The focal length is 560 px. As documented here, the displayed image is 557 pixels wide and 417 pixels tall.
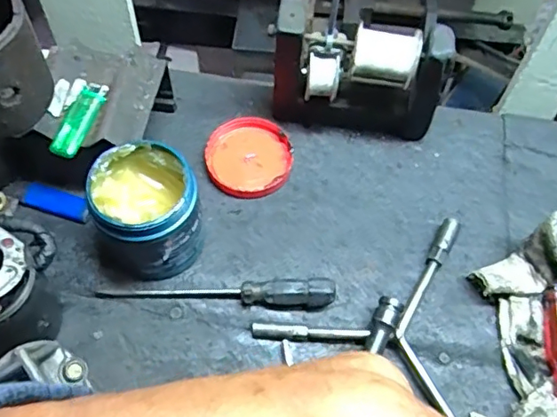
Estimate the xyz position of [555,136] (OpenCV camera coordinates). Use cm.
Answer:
(31.0, -8.1, 63.8)

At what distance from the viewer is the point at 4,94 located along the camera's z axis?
1.250 ft

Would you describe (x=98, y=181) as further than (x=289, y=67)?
No

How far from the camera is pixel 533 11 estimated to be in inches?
40.22

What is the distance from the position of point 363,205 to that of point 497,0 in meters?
0.616

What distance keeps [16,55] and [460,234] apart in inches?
16.72

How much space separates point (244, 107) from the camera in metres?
0.626

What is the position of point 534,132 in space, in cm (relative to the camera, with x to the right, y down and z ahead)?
(28.7, -8.5, 63.8)

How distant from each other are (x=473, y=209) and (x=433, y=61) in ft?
0.566

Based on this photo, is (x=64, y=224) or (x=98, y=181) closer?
(x=98, y=181)

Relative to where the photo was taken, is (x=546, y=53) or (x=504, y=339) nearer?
(x=504, y=339)

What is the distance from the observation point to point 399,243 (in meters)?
0.562

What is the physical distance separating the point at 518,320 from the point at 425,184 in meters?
0.167

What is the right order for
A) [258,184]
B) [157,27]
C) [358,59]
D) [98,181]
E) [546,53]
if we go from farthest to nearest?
[157,27], [546,53], [258,184], [358,59], [98,181]

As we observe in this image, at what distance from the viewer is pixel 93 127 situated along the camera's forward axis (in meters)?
0.517

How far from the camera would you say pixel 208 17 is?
110.0cm

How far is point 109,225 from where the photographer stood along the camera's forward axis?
1.472 ft

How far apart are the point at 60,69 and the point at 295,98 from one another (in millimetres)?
237

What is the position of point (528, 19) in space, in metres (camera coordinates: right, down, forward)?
(0.452, -0.344, 1.030)

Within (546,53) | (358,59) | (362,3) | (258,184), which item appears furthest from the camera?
(362,3)

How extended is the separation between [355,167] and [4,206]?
13.54 inches

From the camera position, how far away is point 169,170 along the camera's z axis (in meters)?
0.507

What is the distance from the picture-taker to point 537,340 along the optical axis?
49.5 centimetres
